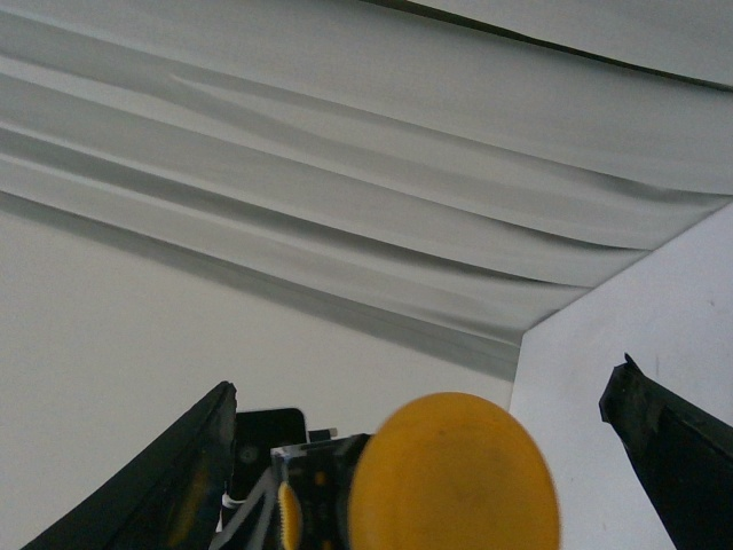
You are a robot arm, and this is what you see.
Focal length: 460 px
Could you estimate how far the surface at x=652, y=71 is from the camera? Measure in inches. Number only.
12.0

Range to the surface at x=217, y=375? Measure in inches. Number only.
31.2

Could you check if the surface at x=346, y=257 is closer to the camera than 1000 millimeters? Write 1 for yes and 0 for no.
1

